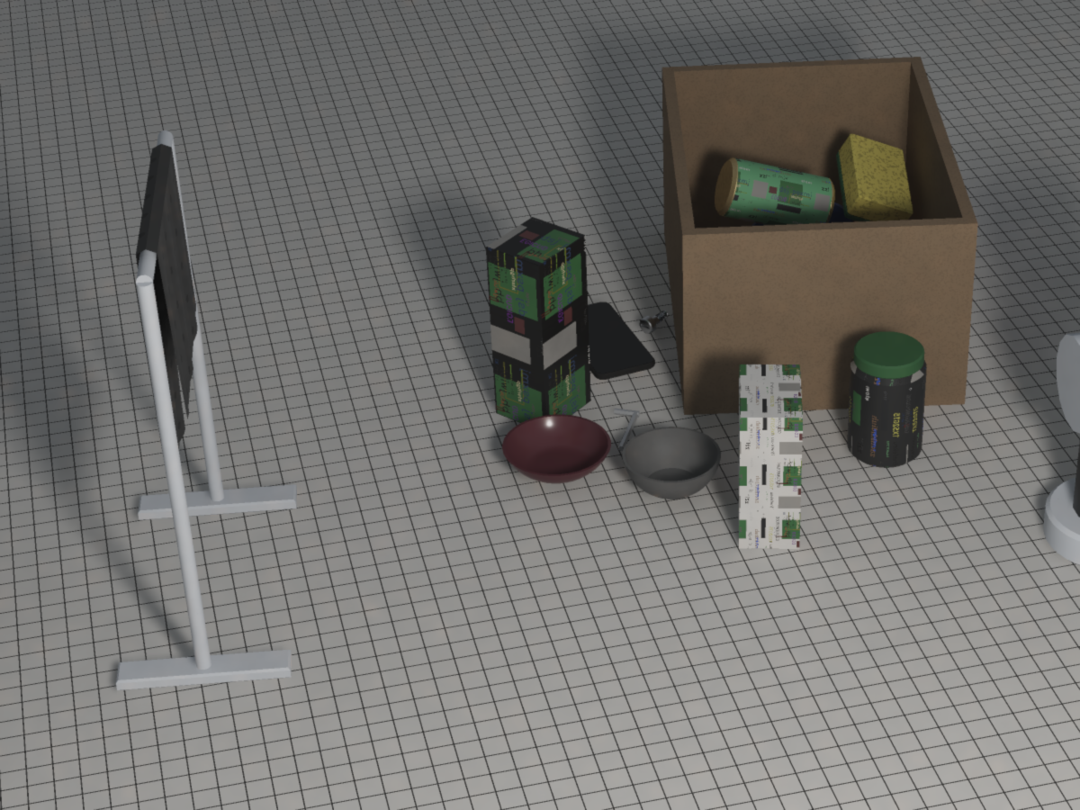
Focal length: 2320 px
please estimate depth for the phone @ (614, 345)
Measure in metres. Round it. Reply in plain English.
Answer: 2.6 meters from the camera.
Check whether the distance from the camera to the sponge @ (873, 181) is below 1 meter. Answer yes or no.
Answer: no
How far is it from the phone @ (614, 345) over to the box @ (539, 320)? Measure in metres. Round it. Reply in plain English.
Answer: About 0.2 meters.
Give me the depth of the spot at (722, 181). Measure in metres. Round it. Reply in plain English.
Answer: Close to 2.6 meters.
Estimate the real-world distance between the sponge @ (873, 181) and the spot at (494, 344). Measure in metres. Round it. Reply in plain English.
Answer: The distance is about 0.5 meters.
Which is the far one, the box @ (539, 320) or the spot at (427, 274)? Reply in plain English.
Answer: My answer is the spot at (427, 274).
